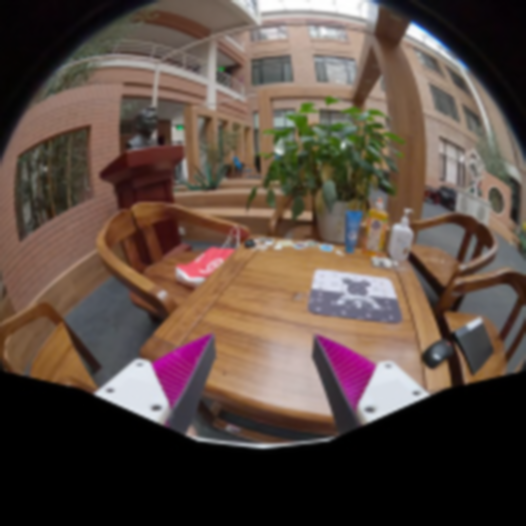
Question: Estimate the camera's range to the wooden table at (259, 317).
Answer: Approximately 46.8 centimeters

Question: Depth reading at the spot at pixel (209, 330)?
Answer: Approximately 43.9 centimeters

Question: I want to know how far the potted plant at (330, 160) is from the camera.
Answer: Approximately 103.4 centimeters

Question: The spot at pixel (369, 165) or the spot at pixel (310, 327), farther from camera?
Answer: The spot at pixel (369, 165)

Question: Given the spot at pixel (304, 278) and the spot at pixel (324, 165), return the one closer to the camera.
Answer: The spot at pixel (304, 278)

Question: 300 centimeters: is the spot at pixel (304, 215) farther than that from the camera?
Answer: No

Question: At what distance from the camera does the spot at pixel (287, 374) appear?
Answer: Approximately 33.3 centimeters

